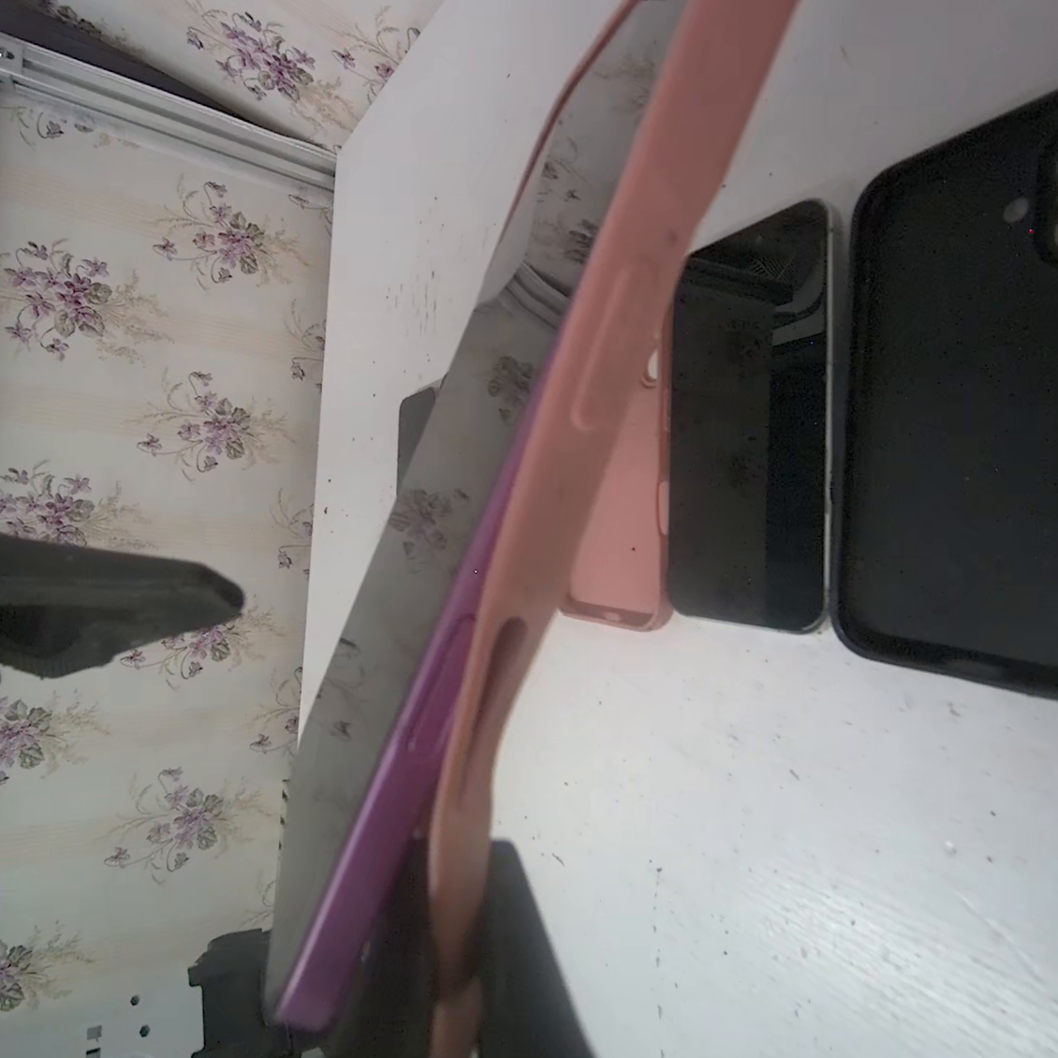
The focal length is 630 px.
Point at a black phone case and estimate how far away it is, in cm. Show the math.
Position in the image: (997, 426)
Opposite edges: (990, 683), (1009, 113)
Apparent size = √((1009 - 990)² + (683 - 113)²) = 570 px
Physical size ≈ 15.4 cm
Distance = focal length · physical size / apparent size = 630 · 15.4 / 570 = 17.0 cm
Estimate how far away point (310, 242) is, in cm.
83.2
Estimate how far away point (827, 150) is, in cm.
23.4
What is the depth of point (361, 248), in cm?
67.9
